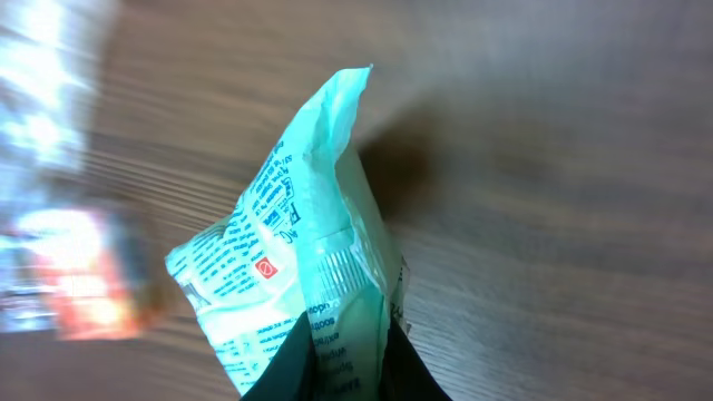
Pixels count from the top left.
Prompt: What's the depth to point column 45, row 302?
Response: 23.8 centimeters

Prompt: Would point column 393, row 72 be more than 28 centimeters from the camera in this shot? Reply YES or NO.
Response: NO

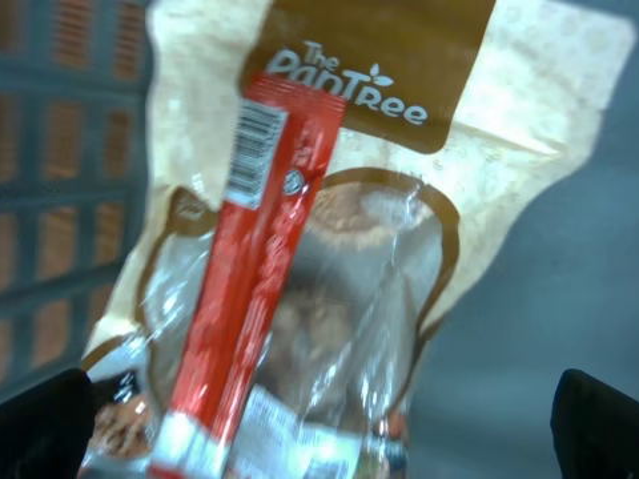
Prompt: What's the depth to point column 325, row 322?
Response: 15.7 centimeters

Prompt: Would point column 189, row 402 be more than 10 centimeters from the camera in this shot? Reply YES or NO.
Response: YES

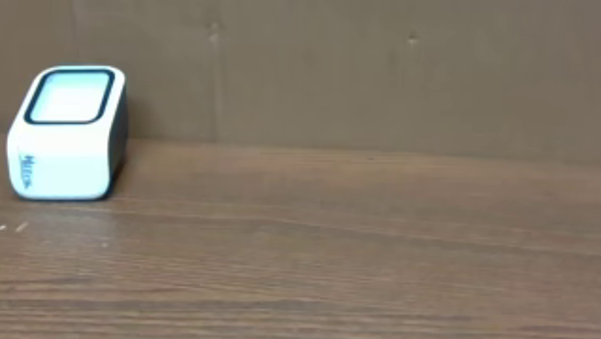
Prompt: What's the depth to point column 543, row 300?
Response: 41.3 centimeters

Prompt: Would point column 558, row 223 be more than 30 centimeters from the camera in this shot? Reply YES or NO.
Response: YES

